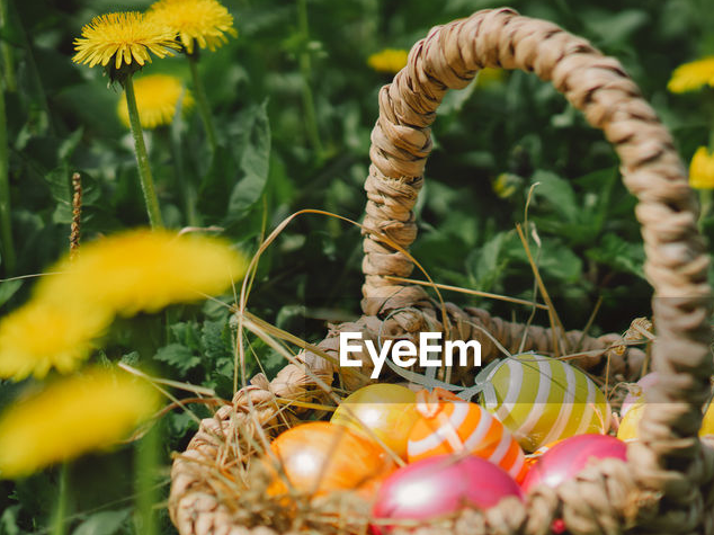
How wide is the striped green egg at pixel <542, 399> where the fingers would close on it?
[A] 6 cm
[B] 4 cm
[B] 4 cm
What's the biggest dimension of the easter egg at pixel <443, 489>?
[A] 6 cm
[B] 18 cm
[C] 33 cm
[D] 10 cm
[A] 6 cm
Give the depth of the easter egg at pixel <443, 489> relative to the camera.
[A] 36 cm
[B] 59 cm
[B] 59 cm
Does the width of the basket handle exceed 20 cm?
[A] Yes
[B] No
[B] No
